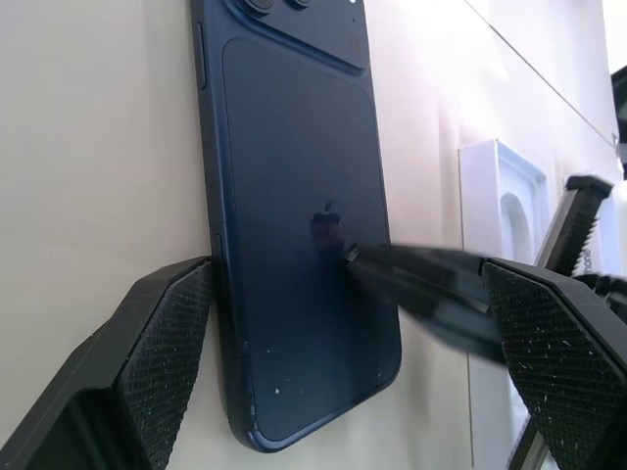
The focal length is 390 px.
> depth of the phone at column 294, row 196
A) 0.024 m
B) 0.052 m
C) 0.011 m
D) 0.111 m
D) 0.111 m
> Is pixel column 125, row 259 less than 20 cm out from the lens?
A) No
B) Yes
B) Yes
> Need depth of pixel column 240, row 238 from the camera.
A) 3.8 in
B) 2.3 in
A) 3.8 in
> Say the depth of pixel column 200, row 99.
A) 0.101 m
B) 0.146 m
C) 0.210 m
A) 0.101 m
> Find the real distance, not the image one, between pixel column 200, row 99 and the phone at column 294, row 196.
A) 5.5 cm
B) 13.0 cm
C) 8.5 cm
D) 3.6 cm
D) 3.6 cm
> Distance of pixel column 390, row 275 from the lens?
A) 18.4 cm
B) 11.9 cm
B) 11.9 cm
